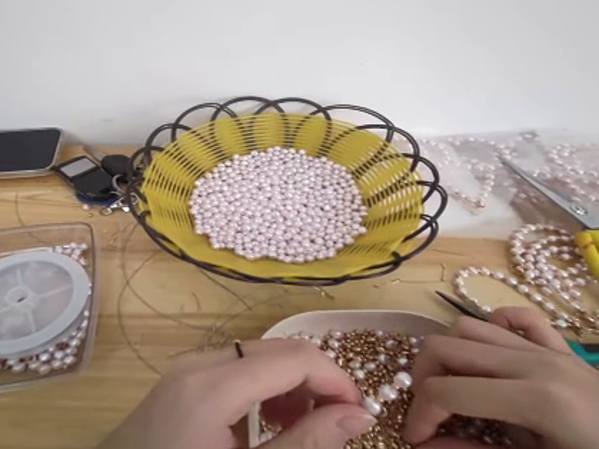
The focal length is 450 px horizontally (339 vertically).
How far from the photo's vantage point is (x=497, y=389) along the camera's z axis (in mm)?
227

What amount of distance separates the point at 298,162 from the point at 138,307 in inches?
7.47

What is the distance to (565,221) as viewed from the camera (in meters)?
0.387

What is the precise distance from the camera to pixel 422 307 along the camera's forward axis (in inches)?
12.71

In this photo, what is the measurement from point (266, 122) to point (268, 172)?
0.197 ft

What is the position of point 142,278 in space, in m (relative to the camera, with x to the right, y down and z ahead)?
(-0.109, 0.049, 0.311)

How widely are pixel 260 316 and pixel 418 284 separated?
111 millimetres

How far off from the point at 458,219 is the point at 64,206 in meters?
0.314

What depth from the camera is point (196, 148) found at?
1.127 feet

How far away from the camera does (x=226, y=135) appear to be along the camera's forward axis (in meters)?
0.363

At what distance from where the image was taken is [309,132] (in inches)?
14.81

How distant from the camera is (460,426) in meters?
0.274

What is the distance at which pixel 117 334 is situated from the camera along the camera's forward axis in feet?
0.938

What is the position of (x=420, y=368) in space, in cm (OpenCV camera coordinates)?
(5.8, 9.2, 26.4)

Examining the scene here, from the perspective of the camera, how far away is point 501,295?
13.43 inches

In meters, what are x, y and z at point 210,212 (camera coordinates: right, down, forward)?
(-0.066, -0.012, 0.326)
